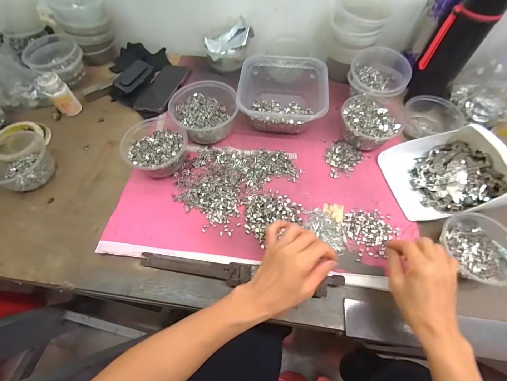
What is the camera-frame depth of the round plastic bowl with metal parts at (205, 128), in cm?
52.0
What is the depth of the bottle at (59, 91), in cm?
55.8
